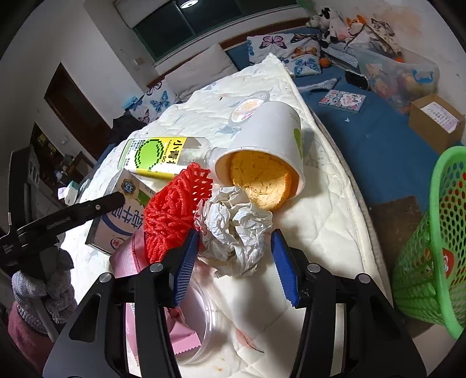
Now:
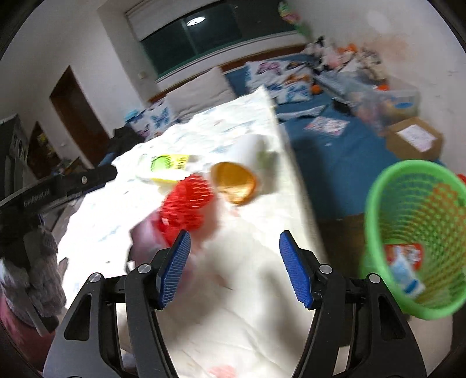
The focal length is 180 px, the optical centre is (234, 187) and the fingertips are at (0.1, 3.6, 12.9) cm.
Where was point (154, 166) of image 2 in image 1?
[141, 154]
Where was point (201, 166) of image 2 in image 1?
[205, 153]
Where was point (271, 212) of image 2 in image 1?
[322, 228]
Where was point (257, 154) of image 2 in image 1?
[289, 134]
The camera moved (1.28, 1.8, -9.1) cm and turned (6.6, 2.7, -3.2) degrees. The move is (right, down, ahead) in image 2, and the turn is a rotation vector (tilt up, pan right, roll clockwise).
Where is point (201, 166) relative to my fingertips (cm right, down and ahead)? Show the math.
Match in image 1: (205, 153)
Lens distortion: small
Corrected for the turn = (205, 153) rotated by (-6.6, -2.7, 3.2) degrees = (198, 172)
Disparity in y = 172 − 166 = 6 px, too small to triangulate
Depth by eye ≈ 27.8 cm
Right of the camera ≈ -5.3 cm
Down from the camera ≈ -3.3 cm
From the fingertips = (right, down, depth) − fingertips = (-5.3, -3.3, 27.8) − (0.1, 3.6, 12.9) = (-5.4, -6.9, 14.9) cm
Is that point where the fingertips would close? no
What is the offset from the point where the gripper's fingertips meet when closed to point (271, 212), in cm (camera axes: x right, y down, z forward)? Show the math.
Match in image 1: (322, 228)
Lens distortion: large, but it mostly cancels out here
Corrected for the turn = (322, 228) rotated by (-6.6, -2.7, 3.2) degrees = (312, 254)
Disparity in y = 254 − 212 = 42 px
Pixels from centre = 254 − 187 = 67 px
Depth = (focal length × move down − pixels from centre × move ahead) / disparity = (180 × 1.8 − 67 × (-9.1)) / 42 = (324 − (-609.7)) / 42 = 933.7 / 42 = 22.2 cm
Right of the camera = (x − centre x) × depth / focal length = (271 − 234) × 22.2 / 180 = 4.6 cm
Down from the camera = (y − centre y) × depth / focal length = (212 − 187) × 22.2 / 180 = 3.1 cm
From the fingertips = (right, down, depth) − fingertips = (4.6, 3.1, 22.2) − (0.1, 3.6, 12.9) = (4.5, -0.5, 9.3) cm
Is that point where the fingertips would close? no
